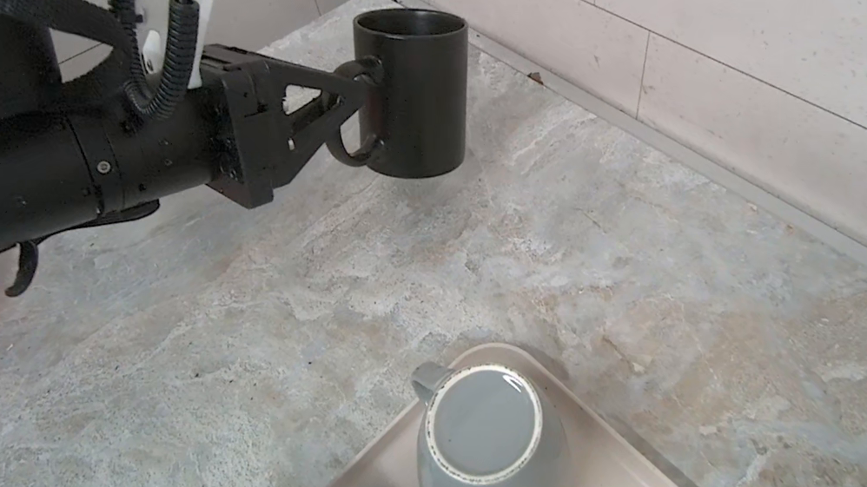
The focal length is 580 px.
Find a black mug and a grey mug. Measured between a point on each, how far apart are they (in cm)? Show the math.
Black mug: pixel (421, 95), depth ≈ 39.6 cm
Grey mug: pixel (490, 463), depth ≈ 24.9 cm
Gap across the image ≈ 18.2 cm
Depth gap = 39.6 − 24.9 = 14.7 cm
Distance = √(gap across the image² + depth gap²) = √(18.2² + 14.7²) = 23.4 cm
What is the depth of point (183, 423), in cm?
37.7
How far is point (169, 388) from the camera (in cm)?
39.3
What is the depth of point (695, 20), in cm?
46.5
